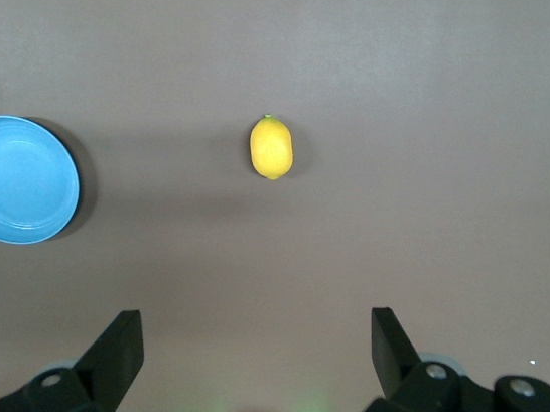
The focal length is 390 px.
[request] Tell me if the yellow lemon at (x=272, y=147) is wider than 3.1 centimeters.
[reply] Yes.
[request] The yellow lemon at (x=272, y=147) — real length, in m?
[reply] Around 0.090 meters, longest side.
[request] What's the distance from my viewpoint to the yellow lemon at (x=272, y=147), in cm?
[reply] About 53.6 centimeters from the camera.
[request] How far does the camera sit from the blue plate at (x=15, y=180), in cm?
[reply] About 59.6 centimeters from the camera.
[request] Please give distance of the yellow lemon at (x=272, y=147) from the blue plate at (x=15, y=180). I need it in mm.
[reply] About 405 millimeters apart.
